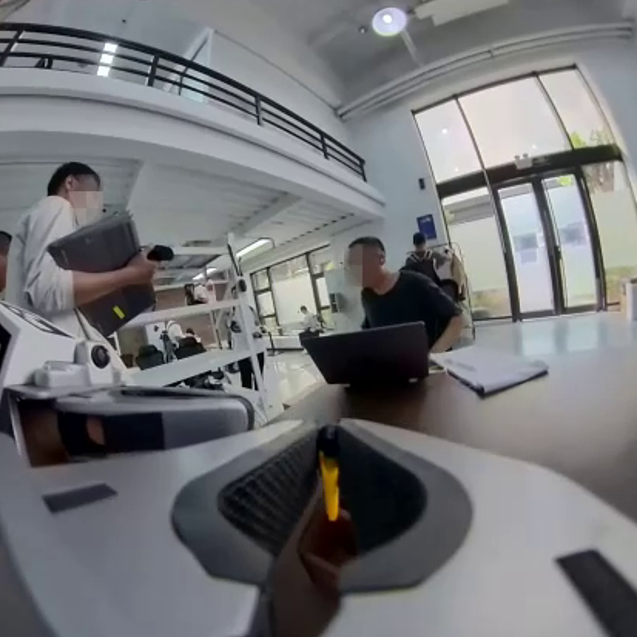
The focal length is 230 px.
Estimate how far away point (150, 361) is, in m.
3.009
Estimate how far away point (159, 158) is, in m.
1.366
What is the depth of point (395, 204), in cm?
385.2
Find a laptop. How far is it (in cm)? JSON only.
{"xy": [392, 353], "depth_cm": 54.4}
